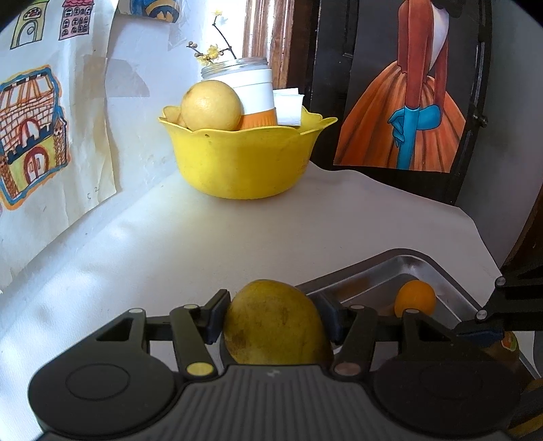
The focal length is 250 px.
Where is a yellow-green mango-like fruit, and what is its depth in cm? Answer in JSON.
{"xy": [275, 326], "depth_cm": 10.6}
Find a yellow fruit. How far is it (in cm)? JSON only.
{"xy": [210, 105], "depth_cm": 19.0}
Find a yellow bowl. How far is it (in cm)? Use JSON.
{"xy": [244, 163], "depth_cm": 23.6}
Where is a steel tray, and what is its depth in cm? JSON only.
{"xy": [400, 254], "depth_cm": 21.3}
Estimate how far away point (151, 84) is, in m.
0.248
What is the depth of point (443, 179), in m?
0.847
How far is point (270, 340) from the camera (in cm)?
10.3
